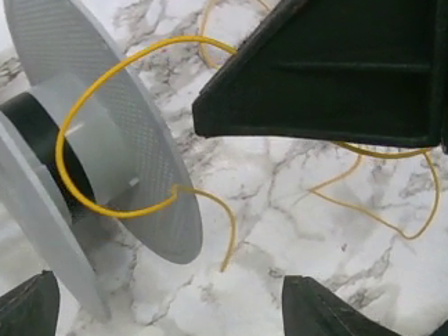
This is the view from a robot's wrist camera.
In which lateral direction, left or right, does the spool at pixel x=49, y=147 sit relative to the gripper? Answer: left
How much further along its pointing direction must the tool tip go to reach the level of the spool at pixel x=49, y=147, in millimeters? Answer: about 132 millimeters
